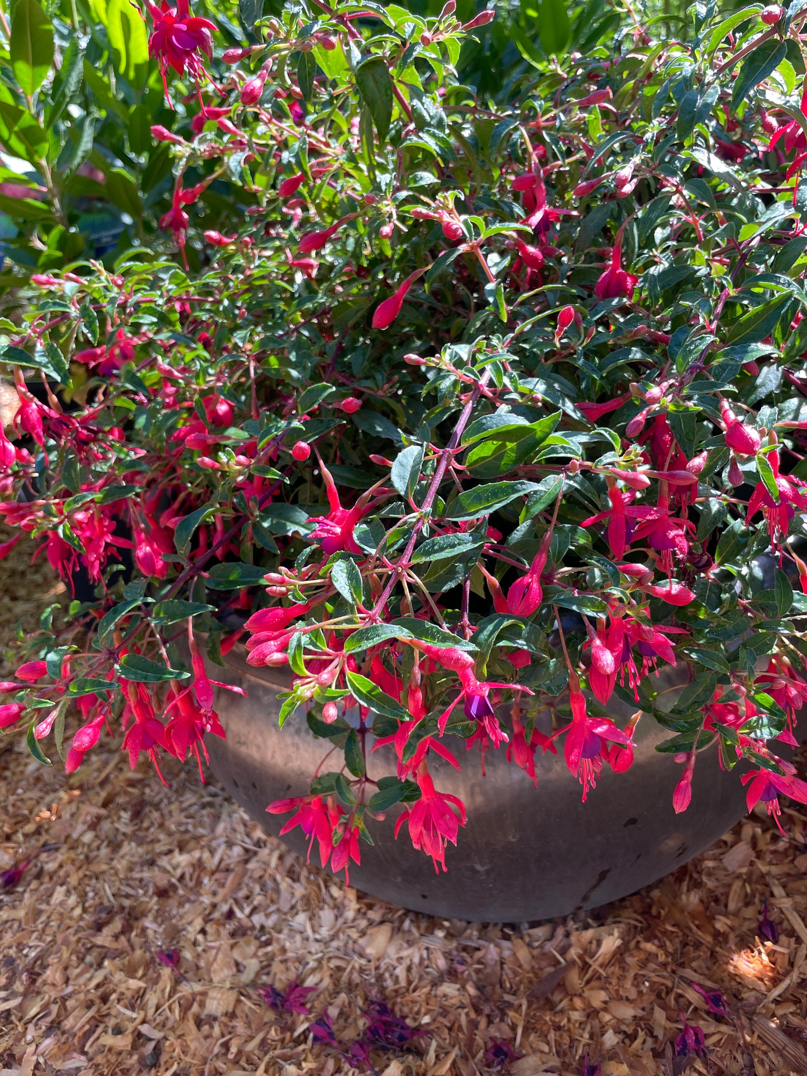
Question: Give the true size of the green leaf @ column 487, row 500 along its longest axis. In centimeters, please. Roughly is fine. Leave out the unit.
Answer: 6

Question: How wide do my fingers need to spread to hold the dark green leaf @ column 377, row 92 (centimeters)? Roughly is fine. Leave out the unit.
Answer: 2

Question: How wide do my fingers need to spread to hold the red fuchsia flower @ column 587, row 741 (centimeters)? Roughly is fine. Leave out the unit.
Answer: 4

